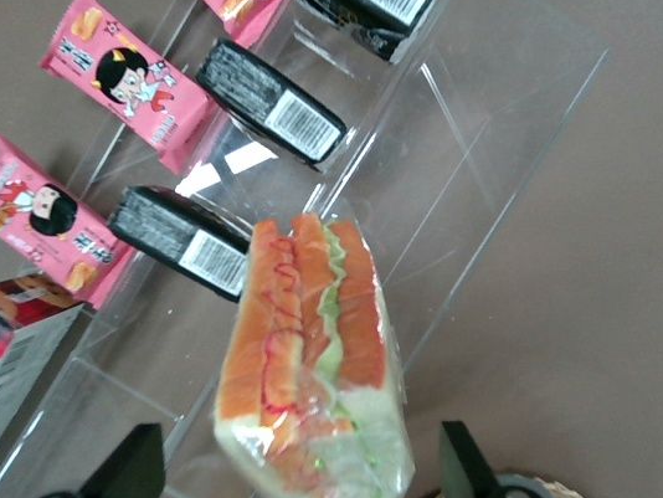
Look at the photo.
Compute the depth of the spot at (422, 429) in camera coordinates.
approx. 0.378 meters
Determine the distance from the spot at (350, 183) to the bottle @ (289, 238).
no bottle in view
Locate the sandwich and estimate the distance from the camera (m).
(312, 374), 0.129 meters
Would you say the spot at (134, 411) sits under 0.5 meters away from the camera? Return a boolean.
true
